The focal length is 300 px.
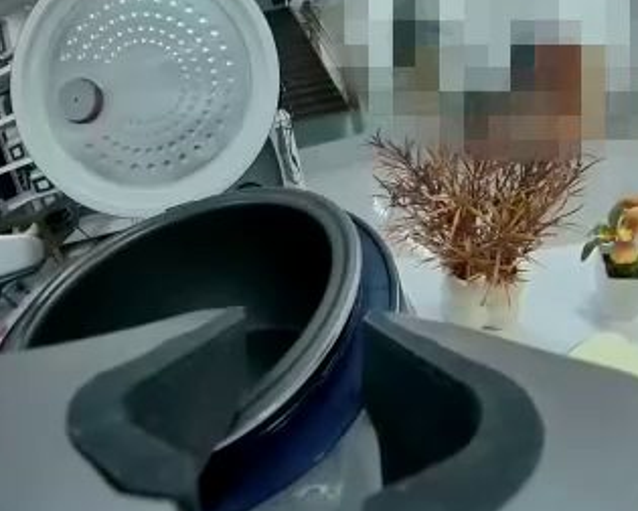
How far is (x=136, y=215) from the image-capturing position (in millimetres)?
274

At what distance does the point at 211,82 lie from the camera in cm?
25.1

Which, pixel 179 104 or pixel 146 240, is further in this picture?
pixel 179 104

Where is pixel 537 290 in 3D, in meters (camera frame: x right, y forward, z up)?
(0.289, 0.374, -0.062)

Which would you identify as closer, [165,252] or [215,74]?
[165,252]

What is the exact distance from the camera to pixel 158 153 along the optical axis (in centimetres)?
26.5

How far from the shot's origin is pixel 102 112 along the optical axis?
230 mm

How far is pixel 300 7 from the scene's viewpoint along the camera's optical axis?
4.937 metres

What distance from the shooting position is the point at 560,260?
399 mm

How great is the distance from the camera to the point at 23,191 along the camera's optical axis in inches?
90.24

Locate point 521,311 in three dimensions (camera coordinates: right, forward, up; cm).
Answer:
(25.1, 35.9, -8.1)

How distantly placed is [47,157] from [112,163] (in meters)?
0.065

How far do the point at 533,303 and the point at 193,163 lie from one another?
438mm

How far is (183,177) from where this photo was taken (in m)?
0.282

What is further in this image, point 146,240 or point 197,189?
point 197,189

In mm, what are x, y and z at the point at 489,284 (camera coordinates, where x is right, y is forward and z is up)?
(178, 309, -38)

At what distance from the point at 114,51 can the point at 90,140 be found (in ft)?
0.296

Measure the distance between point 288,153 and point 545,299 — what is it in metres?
2.089

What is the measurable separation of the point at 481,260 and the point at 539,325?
141 millimetres

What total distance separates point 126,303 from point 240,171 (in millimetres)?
159

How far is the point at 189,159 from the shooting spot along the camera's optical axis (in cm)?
27.7
